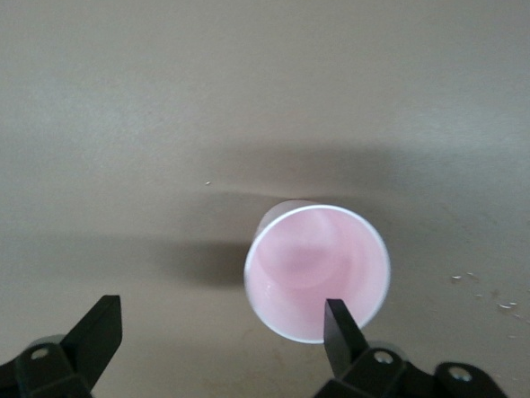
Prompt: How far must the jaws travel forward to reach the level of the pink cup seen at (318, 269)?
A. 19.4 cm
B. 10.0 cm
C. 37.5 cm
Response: B

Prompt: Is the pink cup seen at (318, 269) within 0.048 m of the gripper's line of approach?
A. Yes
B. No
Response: B

